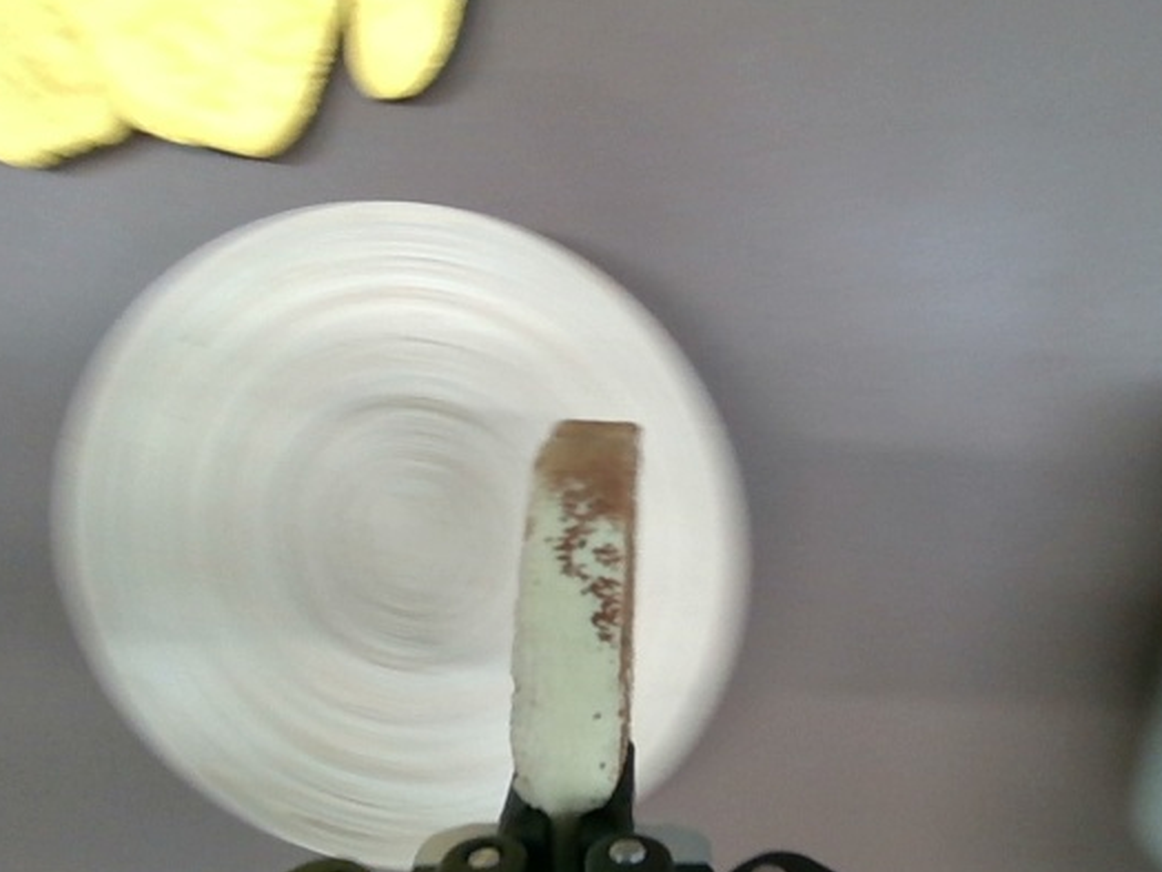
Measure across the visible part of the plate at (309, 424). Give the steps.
Physical size ≈ 30.7 cm
Edge pixels: (77, 623), (720, 422)
Apparent size = sqrt((720 - 77)^2 + (623 - 422)^2) = 674 px
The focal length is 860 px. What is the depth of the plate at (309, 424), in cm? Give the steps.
Distance = focal length * physical size / apparent size = 860 * 30.7 / 674 = 39.2 cm
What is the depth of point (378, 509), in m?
0.406
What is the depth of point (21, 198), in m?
0.400
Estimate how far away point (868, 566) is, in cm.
40.5
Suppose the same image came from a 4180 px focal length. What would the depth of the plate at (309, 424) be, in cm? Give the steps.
Distance = focal length * physical size / apparent size = 4180 * 30.7 / 674 = 190.4 cm
